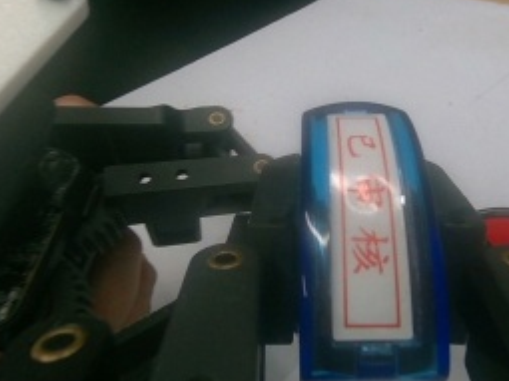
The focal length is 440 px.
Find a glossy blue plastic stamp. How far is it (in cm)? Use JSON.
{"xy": [374, 358], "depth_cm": 7.2}
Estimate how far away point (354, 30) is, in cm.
43.4
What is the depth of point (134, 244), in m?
0.152
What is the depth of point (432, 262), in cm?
7.6
